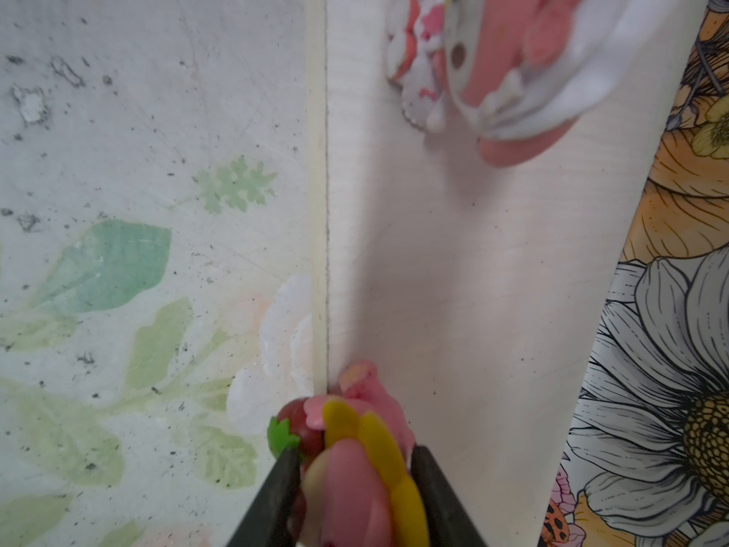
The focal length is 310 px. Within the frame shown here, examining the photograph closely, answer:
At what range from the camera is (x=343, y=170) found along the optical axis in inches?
3.78

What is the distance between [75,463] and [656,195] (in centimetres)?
53.5

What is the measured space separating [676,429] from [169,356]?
478 mm

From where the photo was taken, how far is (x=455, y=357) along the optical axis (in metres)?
0.144

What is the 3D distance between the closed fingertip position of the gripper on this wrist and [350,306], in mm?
47

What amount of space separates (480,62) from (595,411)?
0.470 meters

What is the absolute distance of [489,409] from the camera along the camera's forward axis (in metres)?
0.170

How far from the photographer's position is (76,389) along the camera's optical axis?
128 mm

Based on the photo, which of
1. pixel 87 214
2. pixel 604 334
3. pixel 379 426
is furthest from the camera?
pixel 604 334

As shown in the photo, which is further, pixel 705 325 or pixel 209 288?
pixel 705 325

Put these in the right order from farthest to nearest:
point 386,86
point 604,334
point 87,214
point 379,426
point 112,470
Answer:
point 604,334, point 112,470, point 87,214, point 386,86, point 379,426

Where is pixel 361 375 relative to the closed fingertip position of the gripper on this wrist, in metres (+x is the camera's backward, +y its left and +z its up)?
(-0.008, -0.003, 0.024)

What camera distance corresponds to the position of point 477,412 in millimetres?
165

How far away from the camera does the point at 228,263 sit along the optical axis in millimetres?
147

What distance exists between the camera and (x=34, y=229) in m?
0.111

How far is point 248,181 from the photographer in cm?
14.3

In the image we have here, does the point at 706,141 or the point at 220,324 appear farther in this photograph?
the point at 706,141

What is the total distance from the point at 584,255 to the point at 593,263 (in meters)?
0.014

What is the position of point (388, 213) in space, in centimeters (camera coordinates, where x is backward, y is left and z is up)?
(-10.8, -0.8, 1.9)

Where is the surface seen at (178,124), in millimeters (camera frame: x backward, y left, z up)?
(-126, 76, 57)

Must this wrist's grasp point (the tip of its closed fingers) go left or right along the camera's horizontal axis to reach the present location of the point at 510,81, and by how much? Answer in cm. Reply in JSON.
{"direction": "right", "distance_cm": 3.3}

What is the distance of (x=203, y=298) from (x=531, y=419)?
0.687 ft

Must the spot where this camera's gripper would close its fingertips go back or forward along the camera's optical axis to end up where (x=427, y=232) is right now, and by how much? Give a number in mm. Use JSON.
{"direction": "forward", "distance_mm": 27}

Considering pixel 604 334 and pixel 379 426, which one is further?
pixel 604 334

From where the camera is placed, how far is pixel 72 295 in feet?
0.395

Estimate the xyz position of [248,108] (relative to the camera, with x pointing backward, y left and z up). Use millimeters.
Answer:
(-137, 52, 68)

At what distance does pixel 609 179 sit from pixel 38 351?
0.922 ft
